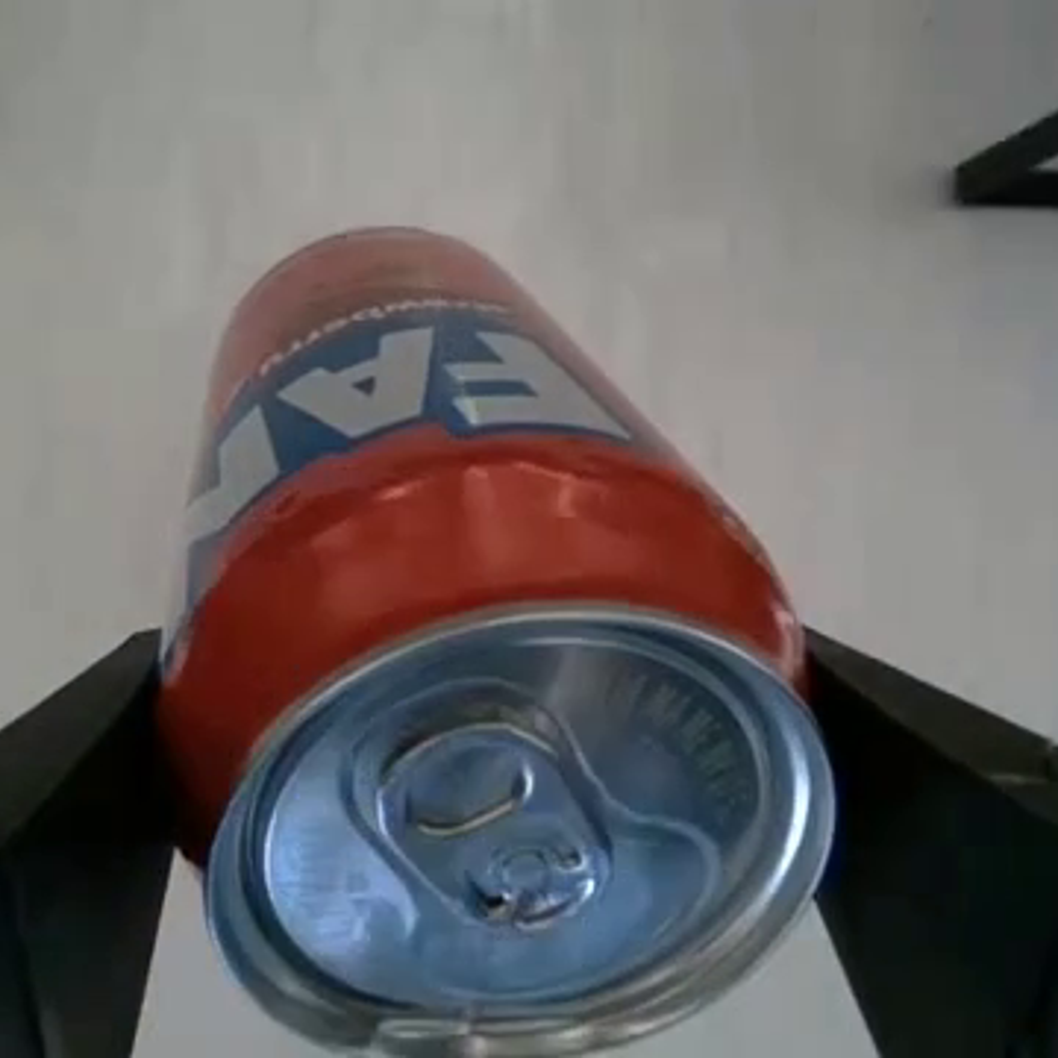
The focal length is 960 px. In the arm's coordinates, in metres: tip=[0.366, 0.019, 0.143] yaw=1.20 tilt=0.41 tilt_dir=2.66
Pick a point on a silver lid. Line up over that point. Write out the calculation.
Silver lid: pixel (527, 824)
Where the gripper would land: (484, 689)
Gap right in the image ~ -0.002 m
Gap up in the image ~ -0.007 m
Image right, in the arm's axes = (cos(yaw), sin(yaw)) = (cos(1.20), sin(1.20)) = (0.362, 0.932)
Image up, in the arm's axes = (-sin(yaw), cos(yaw)) = (-0.932, 0.362)
Move = gap right * image right + gap up * image up = -0.002 * (0.362, 0.932) + (-0.007) * (-0.932, 0.362) = (0.006, -0.004) m
Goal = tip + move = (0.366, 0.019) + (0.006, -0.004) = (0.372, 0.015) m
Length of the move = sqrt(0.006**2 + (-0.004)**2) = 0.007 m
Lined up before the move (within 0.02 m)? 0.007 < 0.02, so yes
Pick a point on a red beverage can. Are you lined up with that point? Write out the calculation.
Red beverage can: pixel (454, 530)
Where the gripper would land: (484, 689)
Gap right in the image ~ -0.008 m
Gap up in the image ~ 0.016 m
Image right, in the arm's axes = (cos(yaw), sin(yaw)) = (cos(1.20), sin(1.20)) = (0.362, 0.932)
Image up, in the arm's axes = (-sin(yaw), cos(yaw)) = (-0.932, 0.362)
Move = gap right * image right + gap up * image up = -0.008 * (0.362, 0.932) + 0.016 * (-0.932, 0.362) = (-0.018, -0.002) m
Goal = tip + move = (0.366, 0.019) + (-0.018, -0.002) = (0.348, 0.017) m
Length of the move = sqrt((-0.018)**2 + (-0.002)**2) = 0.018 m
Lined up (within 0.02 m)? 0.018 < 0.02, so yes
